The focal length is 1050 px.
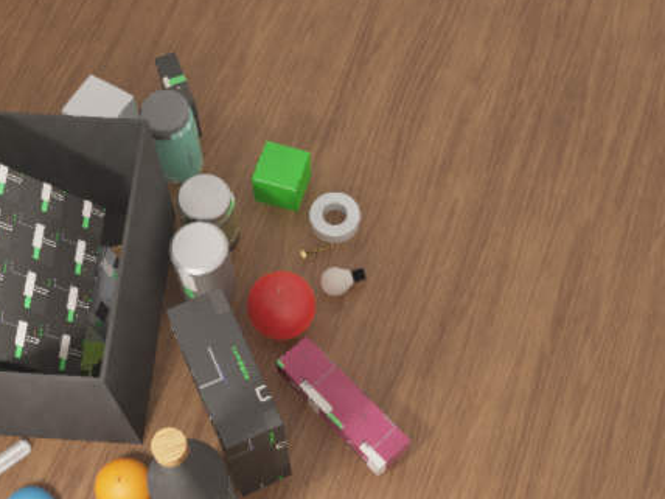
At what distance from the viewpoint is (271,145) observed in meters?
1.318

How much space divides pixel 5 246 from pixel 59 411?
0.603 ft

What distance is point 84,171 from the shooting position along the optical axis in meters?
1.246

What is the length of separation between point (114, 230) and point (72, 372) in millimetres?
273

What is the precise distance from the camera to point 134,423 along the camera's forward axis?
115.9cm

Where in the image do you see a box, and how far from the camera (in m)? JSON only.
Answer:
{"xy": [232, 390], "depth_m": 1.026}

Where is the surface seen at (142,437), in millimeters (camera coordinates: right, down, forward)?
(-219, 216, 1205)

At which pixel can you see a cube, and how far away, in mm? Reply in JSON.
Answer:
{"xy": [282, 176], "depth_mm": 1298}

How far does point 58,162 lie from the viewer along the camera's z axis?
123.1 cm

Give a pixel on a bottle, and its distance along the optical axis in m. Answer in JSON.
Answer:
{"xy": [193, 492], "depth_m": 0.968}

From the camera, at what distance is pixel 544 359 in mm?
1252

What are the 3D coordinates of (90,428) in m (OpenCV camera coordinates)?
(-0.267, 0.198, 1.161)

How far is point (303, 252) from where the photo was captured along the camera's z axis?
1.304 metres

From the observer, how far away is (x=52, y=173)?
125.5 cm

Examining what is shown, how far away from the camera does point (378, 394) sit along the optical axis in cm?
123.5
